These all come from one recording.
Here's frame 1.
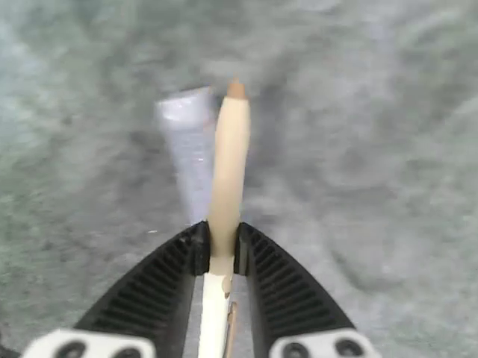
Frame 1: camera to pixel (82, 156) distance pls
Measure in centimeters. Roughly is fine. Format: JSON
{"answer_cm": 15}

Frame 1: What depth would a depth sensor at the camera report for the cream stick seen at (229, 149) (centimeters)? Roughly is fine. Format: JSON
{"answer_cm": 12}

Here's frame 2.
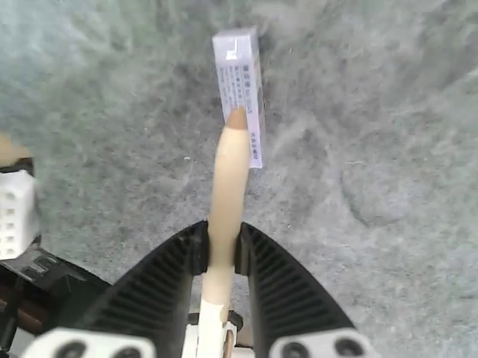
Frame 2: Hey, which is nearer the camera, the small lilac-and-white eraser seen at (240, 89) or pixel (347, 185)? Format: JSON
{"answer": "small lilac-and-white eraser seen at (240, 89)"}

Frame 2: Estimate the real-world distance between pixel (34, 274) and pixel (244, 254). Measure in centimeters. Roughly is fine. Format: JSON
{"answer_cm": 19}

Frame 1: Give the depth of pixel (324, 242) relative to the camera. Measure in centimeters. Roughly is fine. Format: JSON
{"answer_cm": 17}

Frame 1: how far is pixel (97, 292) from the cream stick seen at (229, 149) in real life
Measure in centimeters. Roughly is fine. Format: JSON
{"answer_cm": 12}

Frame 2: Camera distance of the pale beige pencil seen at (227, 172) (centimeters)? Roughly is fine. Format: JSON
{"answer_cm": 11}

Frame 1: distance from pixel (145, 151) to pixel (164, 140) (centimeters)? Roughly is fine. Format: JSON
{"answer_cm": 1}

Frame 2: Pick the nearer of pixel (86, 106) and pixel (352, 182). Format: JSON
{"answer": "pixel (86, 106)"}

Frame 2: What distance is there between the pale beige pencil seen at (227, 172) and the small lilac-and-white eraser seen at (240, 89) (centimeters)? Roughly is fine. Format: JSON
{"answer_cm": 5}

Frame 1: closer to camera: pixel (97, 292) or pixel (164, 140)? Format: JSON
{"answer": "pixel (164, 140)"}

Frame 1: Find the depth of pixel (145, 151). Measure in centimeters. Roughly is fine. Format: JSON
{"answer_cm": 15}

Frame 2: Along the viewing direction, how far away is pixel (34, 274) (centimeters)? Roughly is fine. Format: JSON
{"answer_cm": 24}

